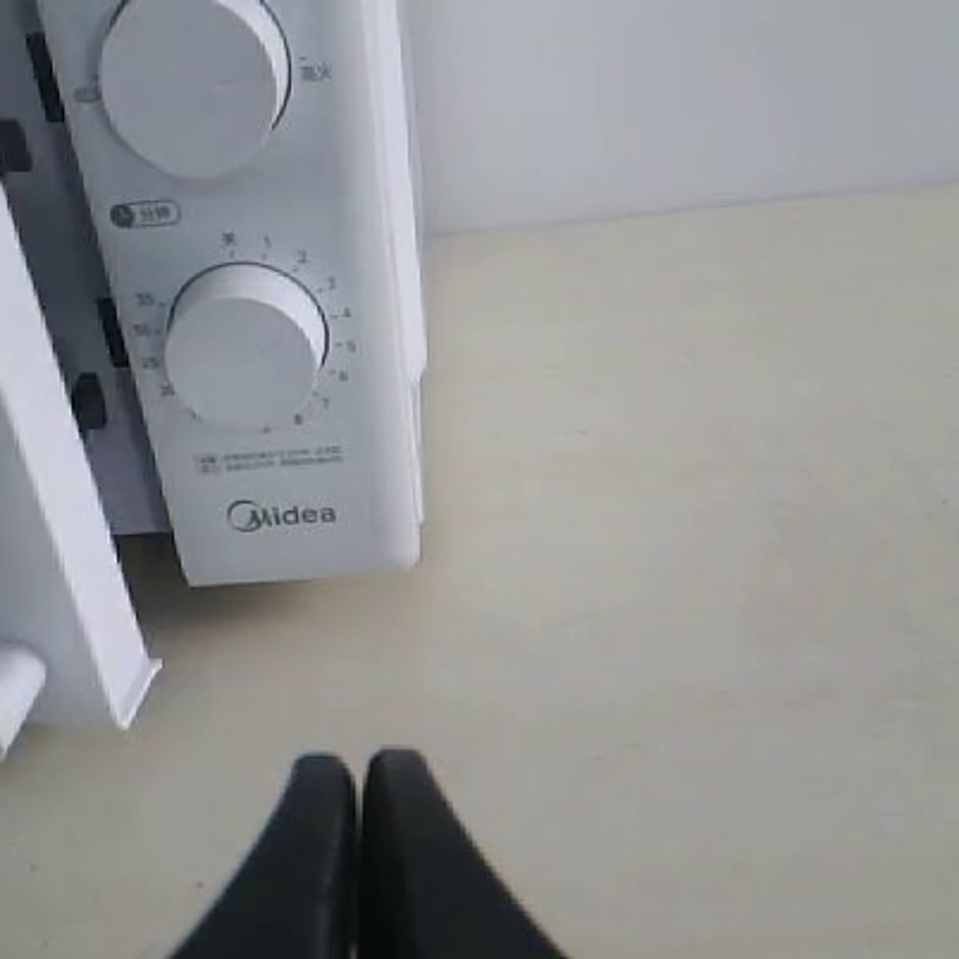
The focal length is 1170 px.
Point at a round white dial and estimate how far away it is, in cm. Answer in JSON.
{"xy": [192, 70], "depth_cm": 28.4}
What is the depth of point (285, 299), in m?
0.33
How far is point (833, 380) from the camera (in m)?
0.50
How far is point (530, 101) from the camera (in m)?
0.63
